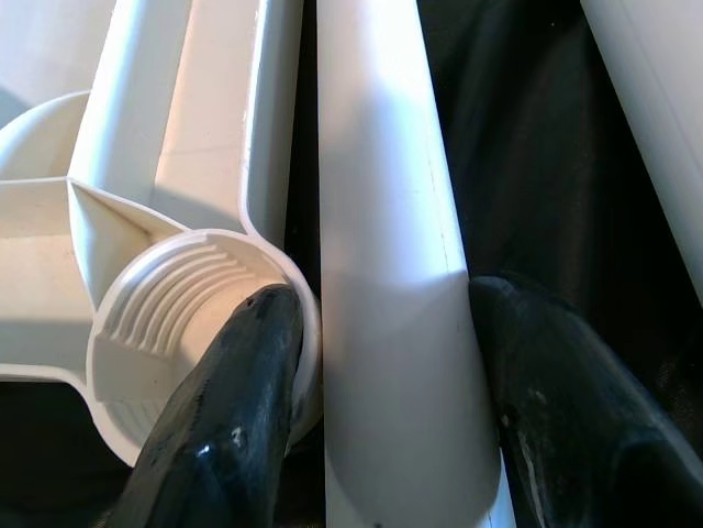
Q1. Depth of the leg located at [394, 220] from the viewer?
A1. About 9.8 centimetres.

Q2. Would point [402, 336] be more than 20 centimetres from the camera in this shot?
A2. No.

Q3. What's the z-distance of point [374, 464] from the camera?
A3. About 8.1 centimetres.

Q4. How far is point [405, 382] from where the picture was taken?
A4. About 8.3 centimetres.

